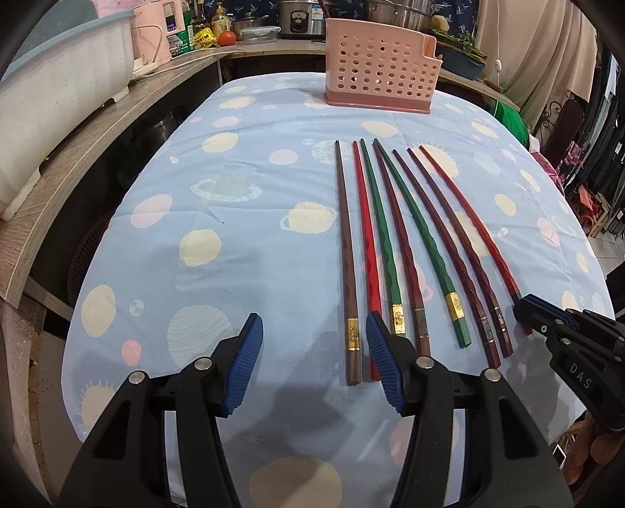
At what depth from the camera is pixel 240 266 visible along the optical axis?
0.163m

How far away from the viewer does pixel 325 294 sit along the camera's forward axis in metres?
0.153

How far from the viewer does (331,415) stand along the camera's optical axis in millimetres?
112

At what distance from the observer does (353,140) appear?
25.8 cm

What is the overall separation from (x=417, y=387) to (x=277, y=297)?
0.343ft

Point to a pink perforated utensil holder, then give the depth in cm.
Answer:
[381,74], 27.7 cm

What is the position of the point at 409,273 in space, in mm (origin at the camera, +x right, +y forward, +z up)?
(68, 161, -14)

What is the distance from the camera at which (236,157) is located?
23.5 centimetres

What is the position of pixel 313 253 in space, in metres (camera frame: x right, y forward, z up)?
(0.000, 0.170, 0.000)

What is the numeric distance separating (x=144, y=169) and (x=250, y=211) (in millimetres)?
179

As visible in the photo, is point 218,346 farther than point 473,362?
No

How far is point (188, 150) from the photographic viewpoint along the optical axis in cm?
24.7

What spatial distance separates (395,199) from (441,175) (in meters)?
0.085

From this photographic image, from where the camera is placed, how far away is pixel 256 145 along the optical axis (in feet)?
0.810

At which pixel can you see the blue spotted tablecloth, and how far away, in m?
[234, 218], 0.187 m

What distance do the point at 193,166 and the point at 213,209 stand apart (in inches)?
3.17

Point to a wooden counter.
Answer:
(116, 117)

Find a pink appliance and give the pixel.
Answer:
[156, 35]

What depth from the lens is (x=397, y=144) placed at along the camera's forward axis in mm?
258

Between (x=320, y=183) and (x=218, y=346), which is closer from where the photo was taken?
(x=218, y=346)

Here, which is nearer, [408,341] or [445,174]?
[408,341]

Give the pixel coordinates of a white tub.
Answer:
(51,90)
